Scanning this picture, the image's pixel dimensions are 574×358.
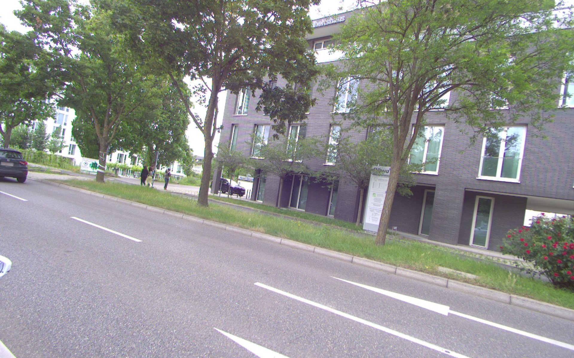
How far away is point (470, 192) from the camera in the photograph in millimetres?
16176

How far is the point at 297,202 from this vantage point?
2296 centimetres

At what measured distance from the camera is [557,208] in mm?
18380

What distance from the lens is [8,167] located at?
12834mm

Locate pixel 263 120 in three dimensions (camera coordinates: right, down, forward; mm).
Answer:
(-1988, -5144, 23717)

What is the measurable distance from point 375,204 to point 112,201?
11.3 metres

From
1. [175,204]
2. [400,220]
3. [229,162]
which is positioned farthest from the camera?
[229,162]

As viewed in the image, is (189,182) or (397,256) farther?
(189,182)

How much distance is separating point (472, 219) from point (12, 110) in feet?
113

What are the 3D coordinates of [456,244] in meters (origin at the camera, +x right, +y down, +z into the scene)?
(8.59, 2.82, 15.12)

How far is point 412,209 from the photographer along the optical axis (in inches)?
703

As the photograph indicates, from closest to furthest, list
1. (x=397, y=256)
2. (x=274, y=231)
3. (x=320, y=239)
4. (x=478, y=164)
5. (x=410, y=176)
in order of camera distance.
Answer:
(x=397, y=256) → (x=320, y=239) → (x=274, y=231) → (x=410, y=176) → (x=478, y=164)

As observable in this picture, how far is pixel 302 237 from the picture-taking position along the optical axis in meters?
8.20

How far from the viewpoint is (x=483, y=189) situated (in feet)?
48.1

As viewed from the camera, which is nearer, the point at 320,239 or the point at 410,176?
the point at 320,239

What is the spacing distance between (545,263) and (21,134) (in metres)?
71.6

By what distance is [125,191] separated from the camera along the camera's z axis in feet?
50.7

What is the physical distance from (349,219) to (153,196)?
11.4 m

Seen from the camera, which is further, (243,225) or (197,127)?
(197,127)

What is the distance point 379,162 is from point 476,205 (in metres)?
6.51

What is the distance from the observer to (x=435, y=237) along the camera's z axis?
51.5 feet

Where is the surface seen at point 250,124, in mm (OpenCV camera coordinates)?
(-3158, -5038, 24579)

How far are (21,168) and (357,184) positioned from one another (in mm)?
16281
